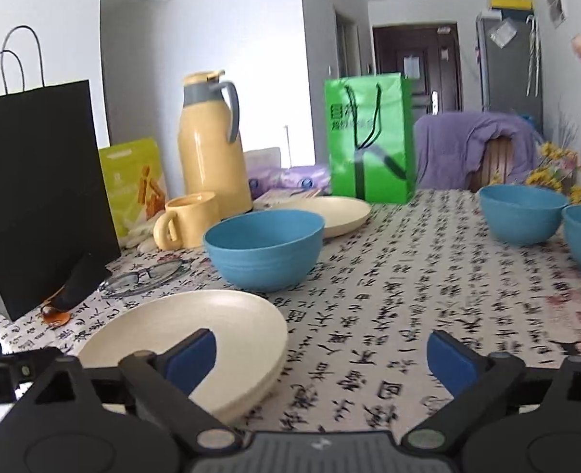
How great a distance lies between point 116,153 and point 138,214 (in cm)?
14.1

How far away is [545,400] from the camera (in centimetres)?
5.6

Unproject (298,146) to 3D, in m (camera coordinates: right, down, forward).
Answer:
(0.068, -0.813, 3.180)

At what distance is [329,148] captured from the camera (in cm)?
79.0

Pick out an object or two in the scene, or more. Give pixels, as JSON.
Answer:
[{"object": "single cream plate", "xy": [341, 213]}]

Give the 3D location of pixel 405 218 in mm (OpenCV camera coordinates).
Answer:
(215, -35, 649)

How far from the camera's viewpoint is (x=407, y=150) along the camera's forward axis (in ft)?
2.37

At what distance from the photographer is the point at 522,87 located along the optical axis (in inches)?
98.76

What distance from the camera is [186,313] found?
14.78 inches

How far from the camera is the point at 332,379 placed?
0.28m

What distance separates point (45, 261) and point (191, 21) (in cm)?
362.4

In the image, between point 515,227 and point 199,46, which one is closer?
point 515,227

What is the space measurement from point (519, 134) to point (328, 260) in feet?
3.48

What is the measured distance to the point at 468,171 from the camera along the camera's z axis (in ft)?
4.05

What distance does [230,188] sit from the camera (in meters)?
0.76

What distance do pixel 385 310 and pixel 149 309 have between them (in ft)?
0.85

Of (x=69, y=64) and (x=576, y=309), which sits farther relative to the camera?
(x=69, y=64)

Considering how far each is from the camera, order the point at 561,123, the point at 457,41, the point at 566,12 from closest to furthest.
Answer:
the point at 566,12 < the point at 561,123 < the point at 457,41
